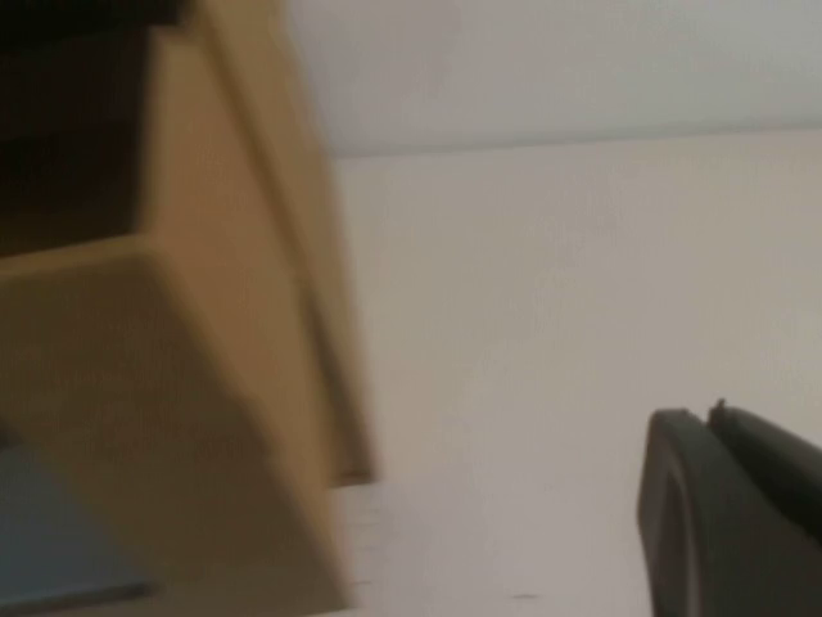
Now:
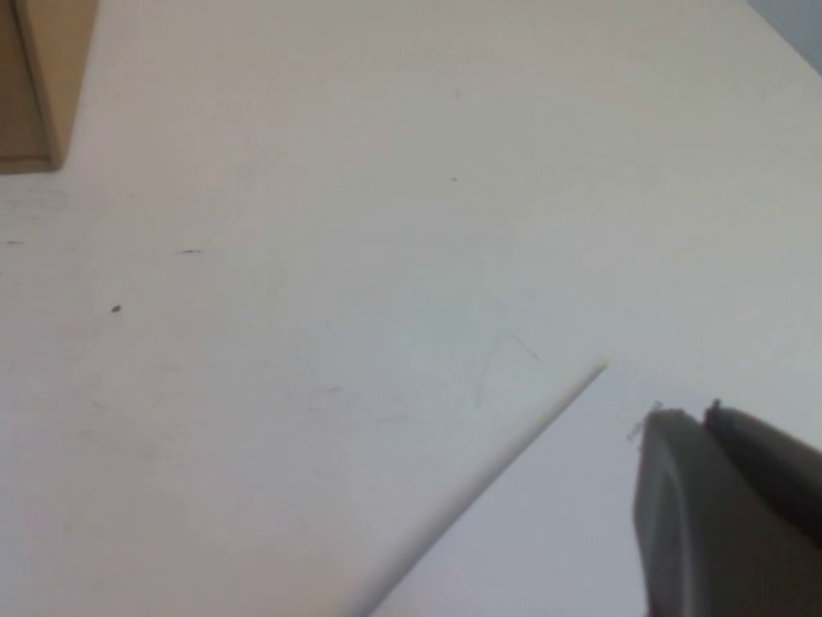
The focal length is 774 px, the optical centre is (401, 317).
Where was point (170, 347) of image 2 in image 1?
out of view
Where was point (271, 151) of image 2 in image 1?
[543, 466]
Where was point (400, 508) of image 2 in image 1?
out of view
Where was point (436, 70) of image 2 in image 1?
[690, 337]
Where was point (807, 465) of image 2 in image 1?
on the gripper
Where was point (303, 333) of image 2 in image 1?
out of view
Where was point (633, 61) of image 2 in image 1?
out of view
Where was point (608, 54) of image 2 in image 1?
out of view
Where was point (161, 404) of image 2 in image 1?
out of view
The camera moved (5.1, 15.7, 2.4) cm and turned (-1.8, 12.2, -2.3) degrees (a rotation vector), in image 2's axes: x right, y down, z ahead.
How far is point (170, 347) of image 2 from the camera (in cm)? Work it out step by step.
Same point in image 1: out of view, so can't triangulate
Depth by eye ≈ 29.9 cm
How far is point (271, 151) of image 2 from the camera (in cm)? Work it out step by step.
Same point in image 1: (543, 466)
Lens distortion: small
Without the rotation = (543, 466) rotated by (1.8, -12.2, 2.3) degrees = (371, 441)
Disparity in y = 441 − 151 = 290 px
Pixels from centre = 441 − 317 = 124 px
Depth = (focal length × move down − pixels from centre × move ahead) ÷ disparity = (774 × 15.7 − 124 × 2.4) ÷ 290 = (12151.8 − 297.6) ÷ 290 = 11854.2 ÷ 290 = 40.9 cm
